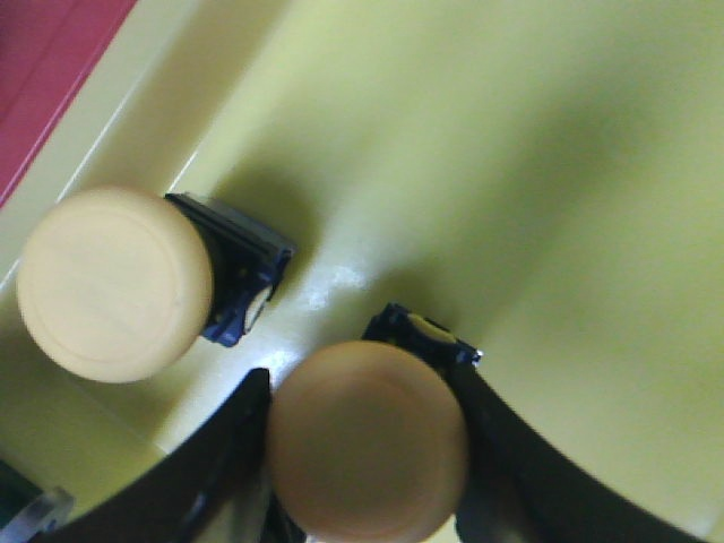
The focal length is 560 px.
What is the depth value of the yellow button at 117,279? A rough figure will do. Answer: ~11cm
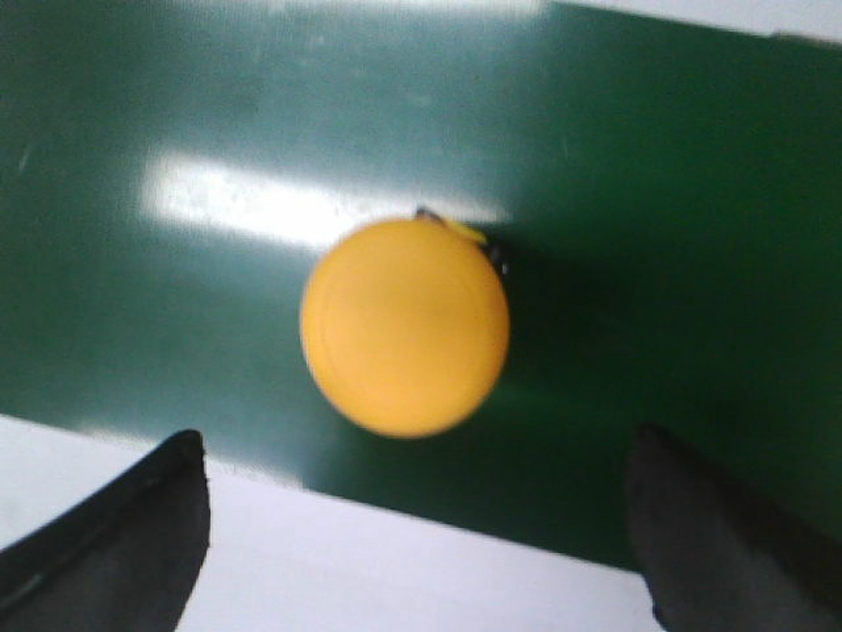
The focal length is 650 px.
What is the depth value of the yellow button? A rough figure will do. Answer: ~12cm
